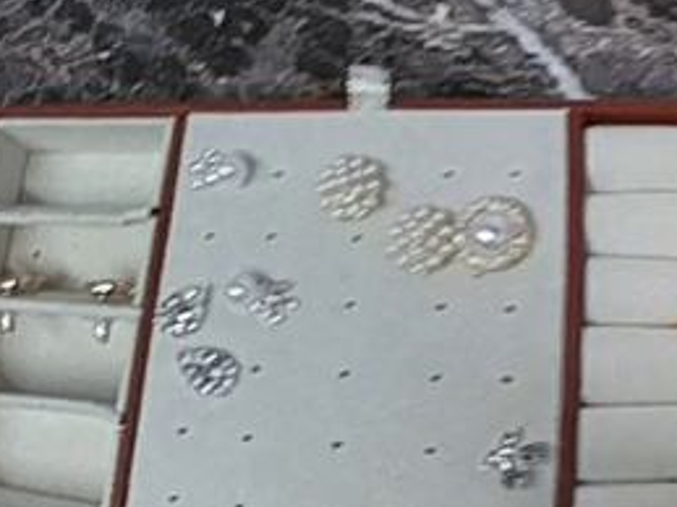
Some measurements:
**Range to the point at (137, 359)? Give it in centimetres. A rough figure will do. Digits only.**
19

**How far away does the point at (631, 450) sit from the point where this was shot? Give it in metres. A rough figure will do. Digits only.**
0.16

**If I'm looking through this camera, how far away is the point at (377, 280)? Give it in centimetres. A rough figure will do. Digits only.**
18

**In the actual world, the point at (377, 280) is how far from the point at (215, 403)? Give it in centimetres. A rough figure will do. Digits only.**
4

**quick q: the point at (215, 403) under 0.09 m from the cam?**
no

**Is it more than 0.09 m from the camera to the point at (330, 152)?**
yes

